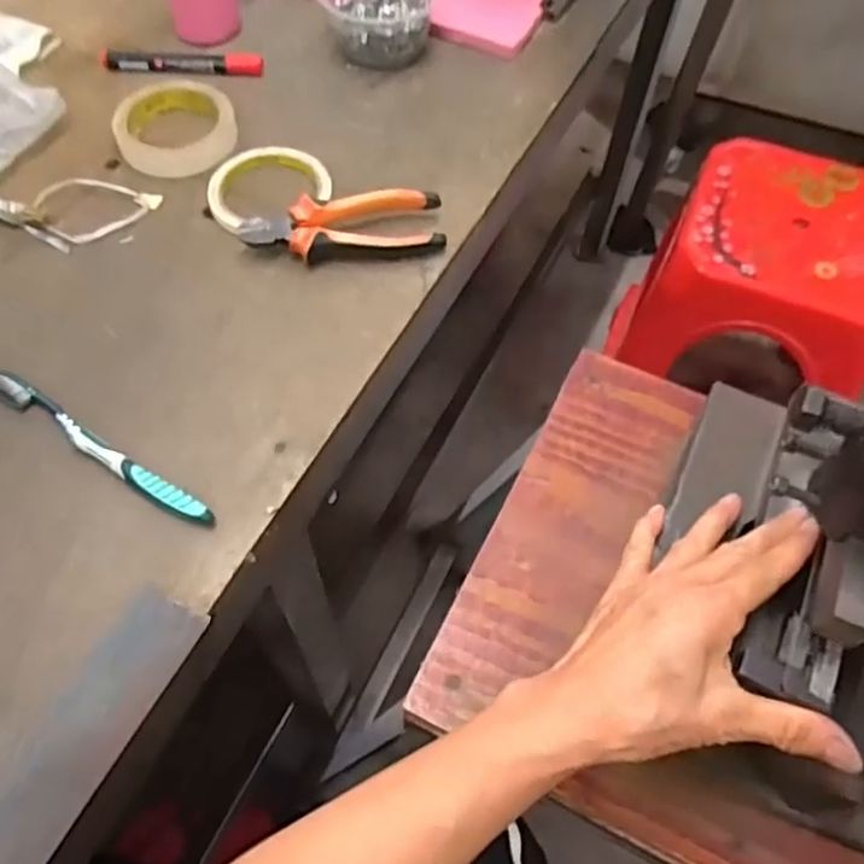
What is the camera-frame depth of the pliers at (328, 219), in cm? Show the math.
Edges: (243, 222), (438, 209)
Real size parallel to the image plane ≈ 14.8 cm
Size in pixels = sqrt((438 - 243)^2 + (222 - 209)^2) = 195 px
Focal length ≈ 750 px
Depth = focal length * real size / size in pixels = 750 * 14.8 / 195 = 56.9 cm
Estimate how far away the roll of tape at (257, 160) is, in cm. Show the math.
Edges: (208, 209), (323, 163)
Real size parallel to the image plane ≈ 9.9 cm
Size in pixels = sqrt((323 - 208)^2 + (209 - 163)^2) = 124 px
Depth = focal length * real size / size in pixels = 750 * 9.9 / 124 = 59.9 cm
